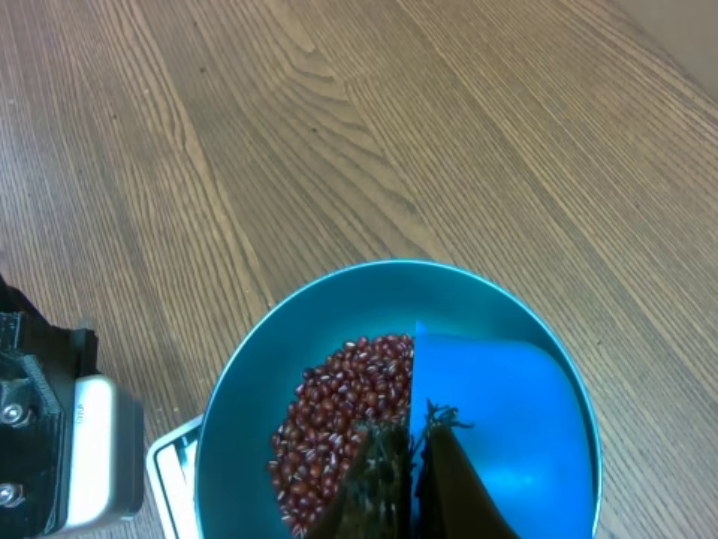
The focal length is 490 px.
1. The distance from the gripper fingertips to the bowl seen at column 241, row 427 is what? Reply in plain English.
The separation between the fingertips and the bowl measures 16.3 cm.
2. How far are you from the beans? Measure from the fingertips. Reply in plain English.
Measured from the fingertips, the beans are 16.7 cm away.
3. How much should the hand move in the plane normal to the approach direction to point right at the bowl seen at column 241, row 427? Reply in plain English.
To center the bowl seen at column 241, row 427 on the tool axis, the gripper moves 8.6 cm left and 9.2 cm down.
